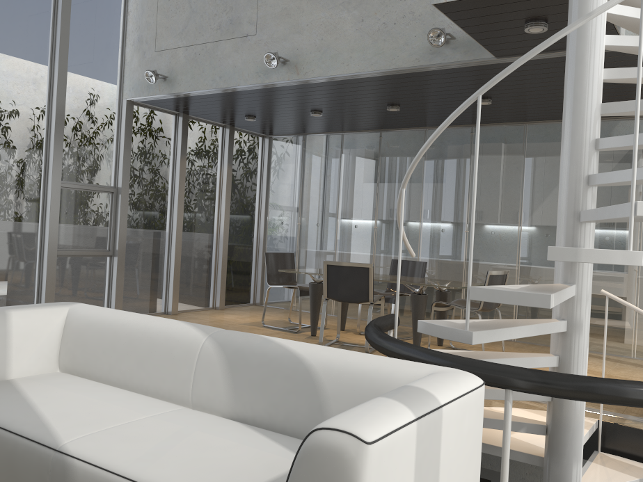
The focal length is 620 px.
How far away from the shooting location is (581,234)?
3.34 meters

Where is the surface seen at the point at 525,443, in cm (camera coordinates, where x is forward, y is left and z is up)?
(373, -123, -122)

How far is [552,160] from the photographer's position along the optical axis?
734 cm

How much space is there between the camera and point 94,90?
724 cm

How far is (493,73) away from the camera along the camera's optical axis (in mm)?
5404

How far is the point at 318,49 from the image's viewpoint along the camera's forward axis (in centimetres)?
592

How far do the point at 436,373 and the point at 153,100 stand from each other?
6167 mm

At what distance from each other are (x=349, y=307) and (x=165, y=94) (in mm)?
3870

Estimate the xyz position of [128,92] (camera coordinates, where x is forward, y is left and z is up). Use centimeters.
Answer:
(746, 233, 179)

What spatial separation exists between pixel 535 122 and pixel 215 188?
4470 millimetres

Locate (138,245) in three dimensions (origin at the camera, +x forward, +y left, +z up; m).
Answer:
(7.90, 2.33, -0.05)

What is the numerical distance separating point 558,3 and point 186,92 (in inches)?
171

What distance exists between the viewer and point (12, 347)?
10.5 ft

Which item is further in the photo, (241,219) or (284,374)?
(241,219)

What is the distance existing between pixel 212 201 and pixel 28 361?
5.82 metres

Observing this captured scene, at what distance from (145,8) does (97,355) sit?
5.39 m

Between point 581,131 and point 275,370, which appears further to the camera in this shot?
point 581,131

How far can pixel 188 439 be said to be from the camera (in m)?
2.37

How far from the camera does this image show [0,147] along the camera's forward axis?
637cm

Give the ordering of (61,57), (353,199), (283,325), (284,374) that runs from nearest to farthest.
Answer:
(284,374)
(61,57)
(283,325)
(353,199)

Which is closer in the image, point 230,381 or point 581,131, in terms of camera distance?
point 230,381

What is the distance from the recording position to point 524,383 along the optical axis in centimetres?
246

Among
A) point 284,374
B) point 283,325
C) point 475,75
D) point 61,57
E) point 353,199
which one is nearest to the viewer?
point 284,374
